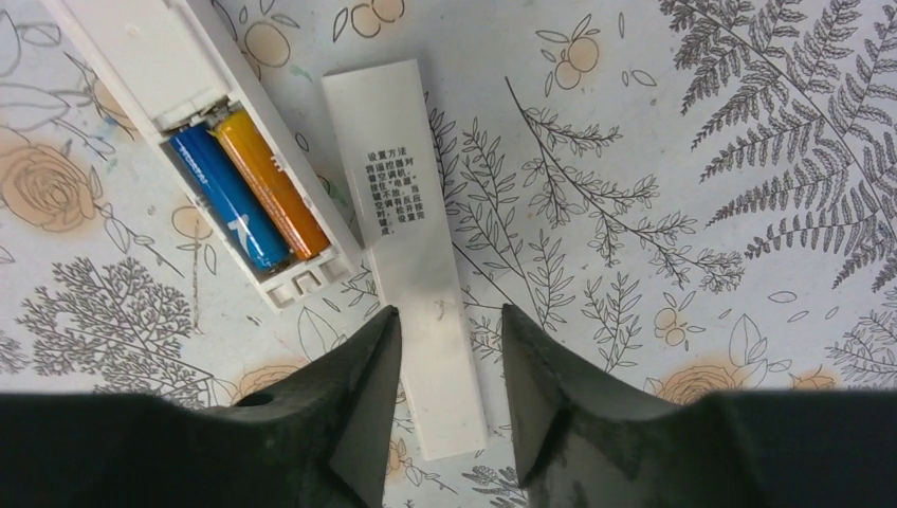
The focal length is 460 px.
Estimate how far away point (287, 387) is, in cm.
8.2
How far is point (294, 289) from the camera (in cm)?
13.6
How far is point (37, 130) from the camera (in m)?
0.13
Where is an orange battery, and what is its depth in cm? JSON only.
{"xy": [241, 140], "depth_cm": 11.9}
